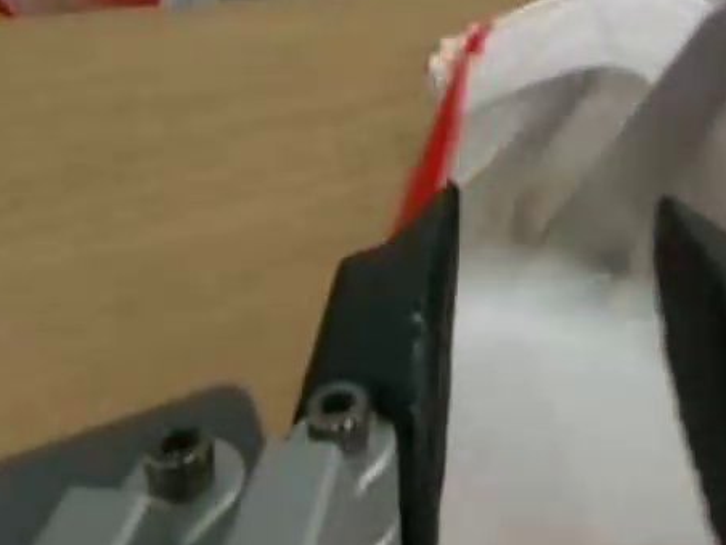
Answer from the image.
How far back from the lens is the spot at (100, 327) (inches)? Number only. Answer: 19
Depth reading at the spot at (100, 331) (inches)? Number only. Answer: 19
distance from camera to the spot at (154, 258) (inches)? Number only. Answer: 20
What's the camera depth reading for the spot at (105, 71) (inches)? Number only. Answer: 23
